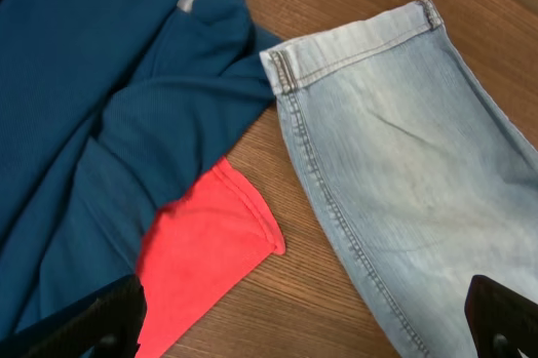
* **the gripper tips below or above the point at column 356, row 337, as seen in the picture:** above
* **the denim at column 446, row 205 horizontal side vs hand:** right
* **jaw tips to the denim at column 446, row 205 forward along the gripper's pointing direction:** 0.20m
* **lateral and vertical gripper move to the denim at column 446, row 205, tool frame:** right: 0.13m, down: 0.09m
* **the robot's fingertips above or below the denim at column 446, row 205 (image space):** below
